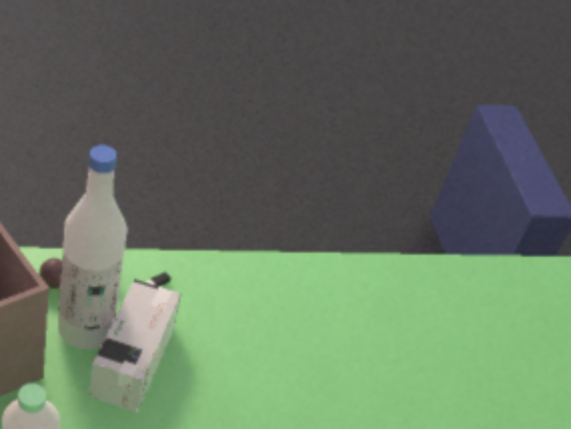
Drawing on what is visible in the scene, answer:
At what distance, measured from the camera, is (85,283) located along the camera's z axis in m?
1.231

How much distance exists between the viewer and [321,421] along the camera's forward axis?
4.300 feet

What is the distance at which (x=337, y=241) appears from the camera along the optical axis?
286.4 centimetres

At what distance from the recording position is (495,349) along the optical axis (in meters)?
1.468

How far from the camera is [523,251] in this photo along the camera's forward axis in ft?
8.348

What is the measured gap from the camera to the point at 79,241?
1.191 metres

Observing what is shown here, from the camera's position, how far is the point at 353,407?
4.392 feet
